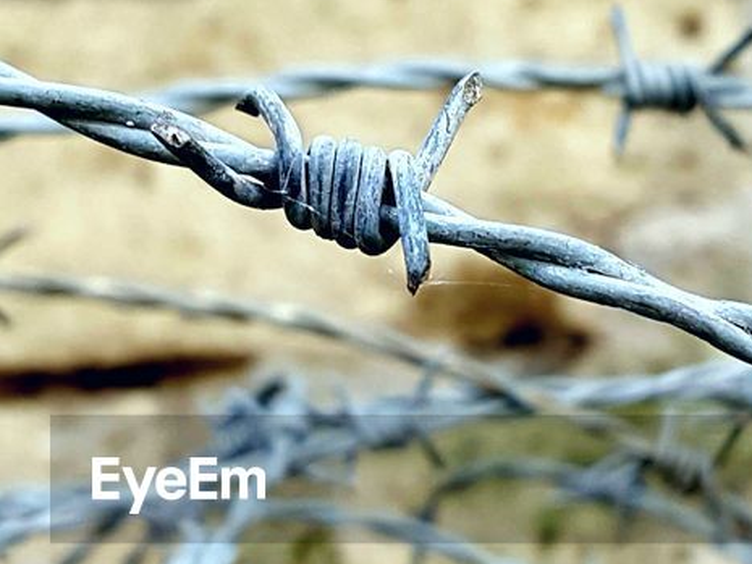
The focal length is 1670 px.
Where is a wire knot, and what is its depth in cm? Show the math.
Pixel: (340, 176)
Edge pixels: (154, 134), (424, 189)
Apparent size = sqrt((424 - 154)^2 + (189 - 134)^2) = 276 px
Real size: about 2.2 cm
Depth = focal length * real size / apparent size = 1670 * 2.2 / 276 = 13.3 cm
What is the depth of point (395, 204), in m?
0.133
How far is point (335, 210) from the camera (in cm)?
13.4
